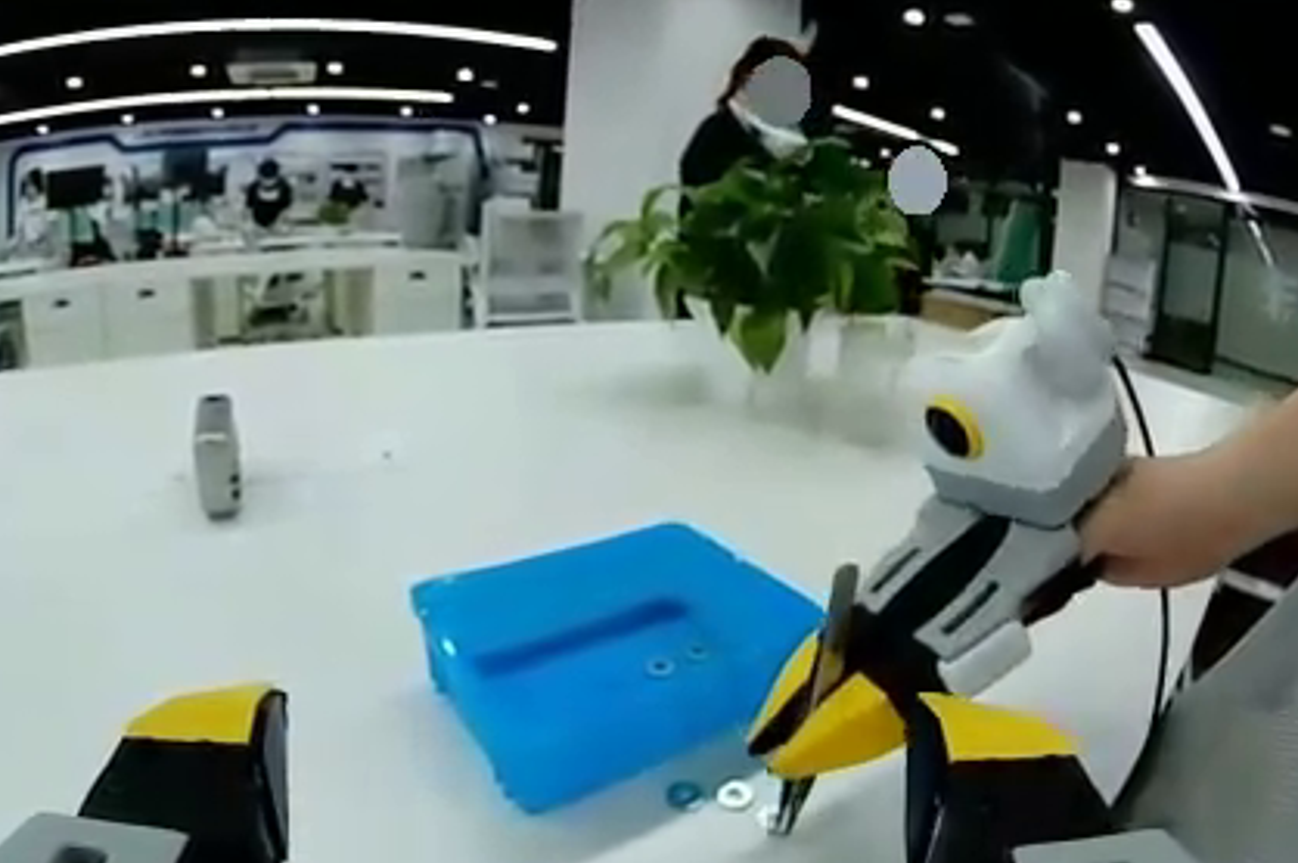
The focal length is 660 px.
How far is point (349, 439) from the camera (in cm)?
61.8
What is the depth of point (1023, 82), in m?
1.494
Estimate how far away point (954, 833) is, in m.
0.064
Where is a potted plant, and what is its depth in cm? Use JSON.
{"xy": [793, 240], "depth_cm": 68.1}
